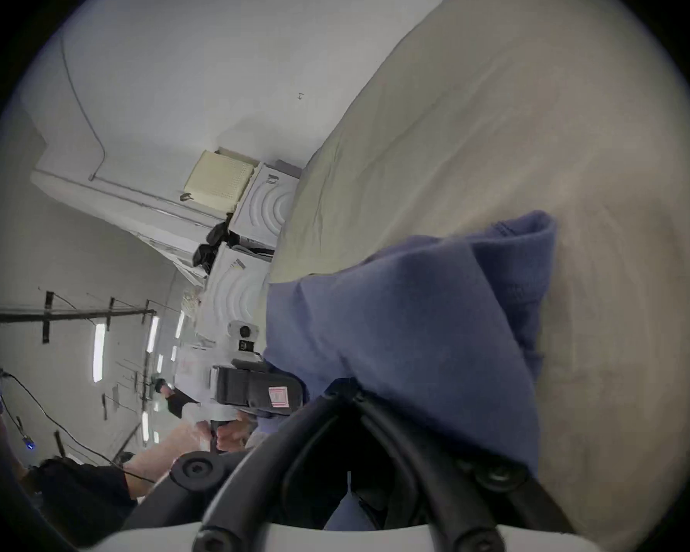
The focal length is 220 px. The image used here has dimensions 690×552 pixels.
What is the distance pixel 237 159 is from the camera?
151.8 cm

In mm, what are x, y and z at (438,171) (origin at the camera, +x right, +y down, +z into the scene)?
(61, -70, 126)

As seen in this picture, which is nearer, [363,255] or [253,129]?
[363,255]

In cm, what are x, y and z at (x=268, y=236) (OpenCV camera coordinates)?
(-49.3, -25.7, 134.8)

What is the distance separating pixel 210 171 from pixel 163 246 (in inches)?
47.90

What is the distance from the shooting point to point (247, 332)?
0.813 ft

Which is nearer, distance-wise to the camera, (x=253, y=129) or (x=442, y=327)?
(x=442, y=327)

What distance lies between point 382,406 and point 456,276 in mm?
56

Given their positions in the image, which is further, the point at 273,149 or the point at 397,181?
the point at 273,149

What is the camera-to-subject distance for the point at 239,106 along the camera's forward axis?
39.77 inches

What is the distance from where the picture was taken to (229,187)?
1.398 meters

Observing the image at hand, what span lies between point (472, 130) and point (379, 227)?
0.104m

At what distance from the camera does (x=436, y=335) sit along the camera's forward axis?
67 millimetres

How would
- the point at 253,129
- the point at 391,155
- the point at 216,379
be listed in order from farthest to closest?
1. the point at 253,129
2. the point at 391,155
3. the point at 216,379

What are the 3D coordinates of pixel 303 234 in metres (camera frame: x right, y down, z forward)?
(-0.096, -0.095, 0.496)

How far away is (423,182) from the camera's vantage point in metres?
0.138

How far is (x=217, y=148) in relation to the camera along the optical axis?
1.412 meters

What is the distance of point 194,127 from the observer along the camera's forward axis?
3.850 ft

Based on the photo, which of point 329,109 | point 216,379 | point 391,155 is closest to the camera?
point 216,379

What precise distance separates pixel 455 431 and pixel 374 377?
0.132ft

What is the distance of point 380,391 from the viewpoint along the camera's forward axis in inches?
3.22

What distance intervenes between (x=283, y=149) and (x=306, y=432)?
1.697 meters

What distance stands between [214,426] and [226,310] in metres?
1.095
